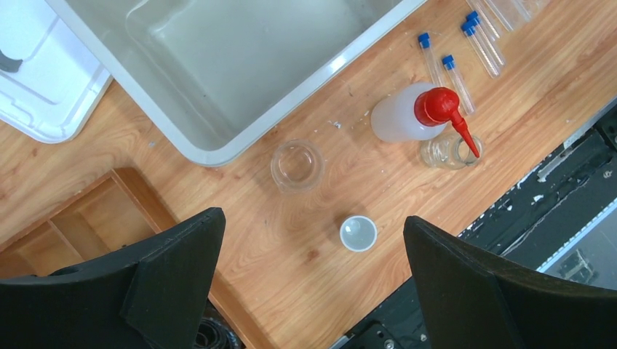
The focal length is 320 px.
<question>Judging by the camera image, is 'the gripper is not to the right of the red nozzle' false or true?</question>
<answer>true</answer>
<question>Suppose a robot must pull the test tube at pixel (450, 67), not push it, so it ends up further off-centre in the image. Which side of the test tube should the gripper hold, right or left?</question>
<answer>right</answer>
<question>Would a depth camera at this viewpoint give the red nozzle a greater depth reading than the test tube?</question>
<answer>no</answer>
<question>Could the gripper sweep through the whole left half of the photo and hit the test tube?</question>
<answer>no</answer>
